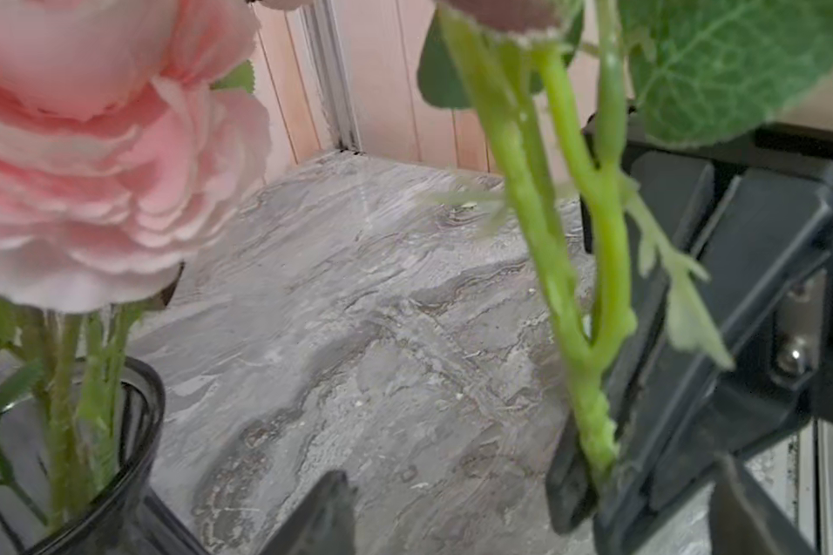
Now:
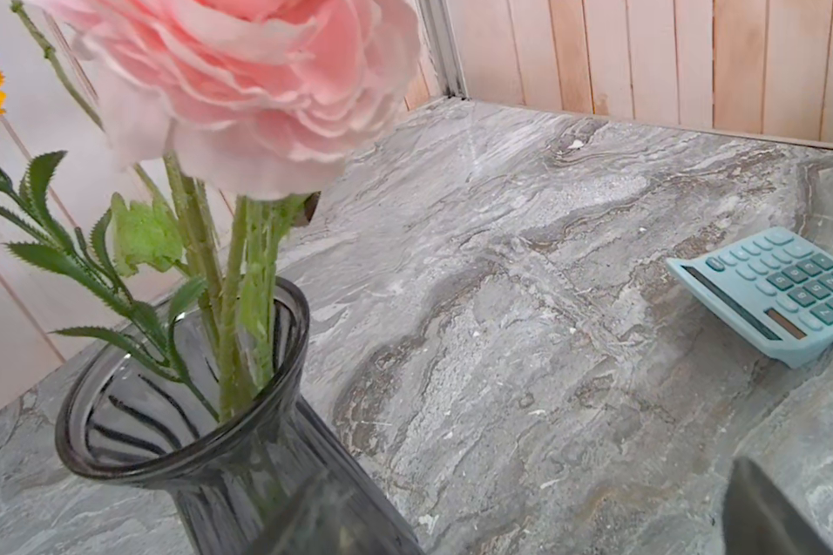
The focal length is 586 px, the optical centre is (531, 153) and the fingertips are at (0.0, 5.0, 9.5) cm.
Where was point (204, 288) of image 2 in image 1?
[39, 376]
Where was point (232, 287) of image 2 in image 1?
[70, 375]
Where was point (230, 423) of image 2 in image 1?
[61, 531]
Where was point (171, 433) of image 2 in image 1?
out of view
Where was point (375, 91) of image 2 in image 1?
[208, 196]
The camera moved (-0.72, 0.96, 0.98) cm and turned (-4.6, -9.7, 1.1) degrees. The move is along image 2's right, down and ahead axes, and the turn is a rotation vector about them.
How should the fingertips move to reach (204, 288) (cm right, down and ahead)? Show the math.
Match in image 1: (39, 376)
Lens distortion: small, but non-square pixels can throw off triangulation
Estimated depth ≈ 24.6 cm
Right of the camera ≈ -13.7 cm
Down from the camera ≈ 5.3 cm
From the fingertips = (right, down, depth) − fingertips = (-13.7, 5.3, 24.6) − (0.0, 5.0, 9.5) = (-13.7, 0.3, 15.1) cm
Is that point where the fingertips would close? no
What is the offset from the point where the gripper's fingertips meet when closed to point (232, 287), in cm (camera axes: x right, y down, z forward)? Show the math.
Match in image 1: (70, 375)
Lens distortion: small, but non-square pixels can throw off triangulation
Estimated depth ≈ 20.9 cm
Right of the camera ≈ -10.7 cm
Down from the camera ≈ 4.5 cm
From the fingertips = (right, down, depth) − fingertips = (-10.7, 4.5, 20.9) − (0.0, 5.0, 9.5) = (-10.7, -0.5, 11.4) cm
Is that point where the fingertips would close? no
